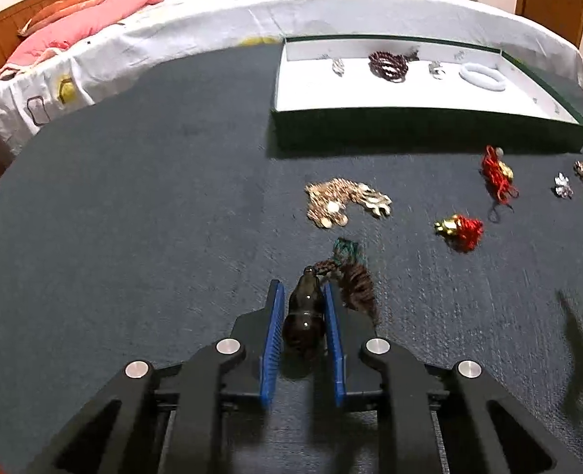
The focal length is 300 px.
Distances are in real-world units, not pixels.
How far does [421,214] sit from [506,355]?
10.0cm

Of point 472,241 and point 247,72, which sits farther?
point 247,72

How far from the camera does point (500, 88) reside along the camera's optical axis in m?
0.267

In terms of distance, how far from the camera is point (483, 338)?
12.1cm

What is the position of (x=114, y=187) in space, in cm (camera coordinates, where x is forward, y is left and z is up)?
(21.9, 15.1, 3.9)

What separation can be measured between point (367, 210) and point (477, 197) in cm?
8.2

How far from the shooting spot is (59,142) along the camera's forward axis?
0.301 meters

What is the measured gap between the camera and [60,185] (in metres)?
0.237

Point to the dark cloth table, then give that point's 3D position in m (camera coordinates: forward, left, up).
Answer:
(134, 203), at (0.204, 0.120, 0.024)

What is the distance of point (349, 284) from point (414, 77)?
0.283 m

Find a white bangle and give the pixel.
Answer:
(482, 76)

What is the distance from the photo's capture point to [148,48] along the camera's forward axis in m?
0.507

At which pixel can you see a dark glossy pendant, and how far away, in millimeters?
(303,317), 111 millimeters

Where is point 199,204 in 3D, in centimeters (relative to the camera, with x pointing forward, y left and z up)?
(19.6, 6.3, 2.2)

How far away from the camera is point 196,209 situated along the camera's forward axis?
193 millimetres

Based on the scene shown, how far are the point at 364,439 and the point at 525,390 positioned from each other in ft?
0.279

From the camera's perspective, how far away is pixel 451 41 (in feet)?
0.976

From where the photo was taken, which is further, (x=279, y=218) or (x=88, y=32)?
(x=88, y=32)

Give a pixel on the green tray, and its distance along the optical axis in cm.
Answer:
(424,130), 20.0 cm

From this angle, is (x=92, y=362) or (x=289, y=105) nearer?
(x=92, y=362)

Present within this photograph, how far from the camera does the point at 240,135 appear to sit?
0.241m
